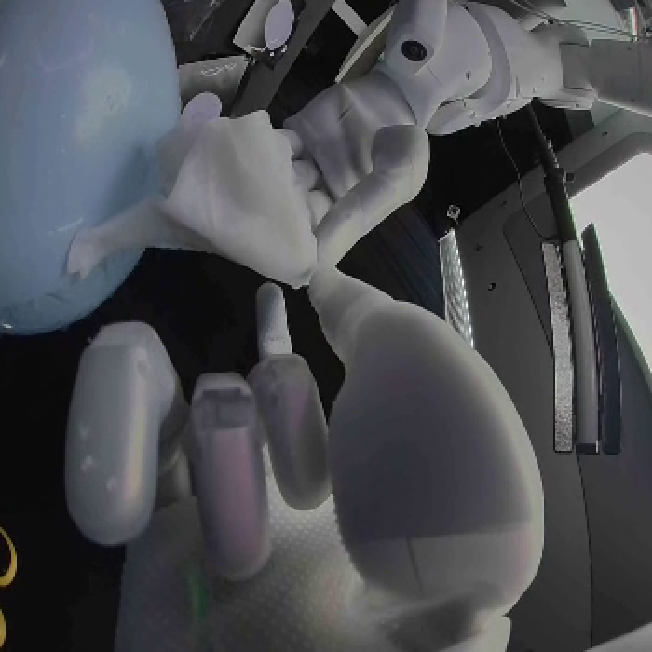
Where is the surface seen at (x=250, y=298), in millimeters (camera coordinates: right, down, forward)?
(-247, -73, 804)

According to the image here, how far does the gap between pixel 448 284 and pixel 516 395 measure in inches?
47.47

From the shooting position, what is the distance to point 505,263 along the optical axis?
1758mm

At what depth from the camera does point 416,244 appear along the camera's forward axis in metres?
2.096

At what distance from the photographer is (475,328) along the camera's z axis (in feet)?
5.783

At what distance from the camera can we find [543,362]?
1181mm

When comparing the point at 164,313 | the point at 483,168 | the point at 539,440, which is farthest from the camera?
the point at 483,168

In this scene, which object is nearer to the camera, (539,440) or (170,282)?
(170,282)

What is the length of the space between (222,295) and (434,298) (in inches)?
70.49

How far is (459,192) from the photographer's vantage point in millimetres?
2351

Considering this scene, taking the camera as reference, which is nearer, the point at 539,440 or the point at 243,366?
the point at 243,366

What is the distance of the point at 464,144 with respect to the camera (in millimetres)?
2057

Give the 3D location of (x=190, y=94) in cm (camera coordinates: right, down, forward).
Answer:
(-20.4, -28.4, 29.0)

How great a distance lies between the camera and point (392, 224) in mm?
1850

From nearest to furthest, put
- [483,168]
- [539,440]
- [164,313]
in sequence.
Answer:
[164,313] → [539,440] → [483,168]

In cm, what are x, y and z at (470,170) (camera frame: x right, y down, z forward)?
(147.9, -132.1, 218.1)

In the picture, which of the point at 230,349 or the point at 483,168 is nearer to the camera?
the point at 230,349

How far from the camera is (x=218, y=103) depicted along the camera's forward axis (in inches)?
13.68

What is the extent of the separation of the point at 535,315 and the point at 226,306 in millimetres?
1831

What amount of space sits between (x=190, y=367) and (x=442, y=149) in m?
2.666

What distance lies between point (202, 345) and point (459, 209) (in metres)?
2.751

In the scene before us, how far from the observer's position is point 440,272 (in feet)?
7.741

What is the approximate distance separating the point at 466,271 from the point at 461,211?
696mm
